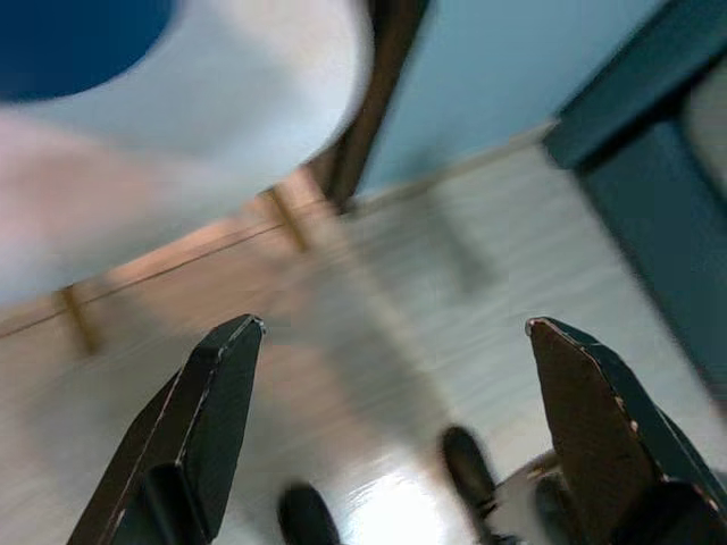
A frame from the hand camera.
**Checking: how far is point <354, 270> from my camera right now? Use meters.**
0.795 m

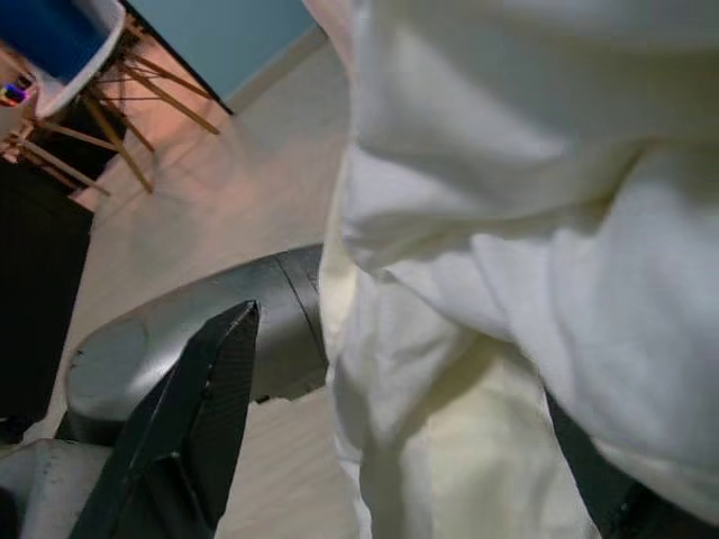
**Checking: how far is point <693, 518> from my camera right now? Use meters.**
0.066 m

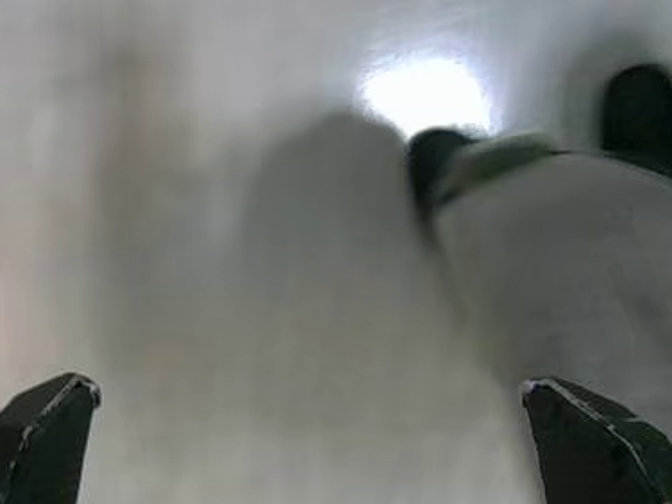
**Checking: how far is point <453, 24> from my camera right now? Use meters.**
0.607 m

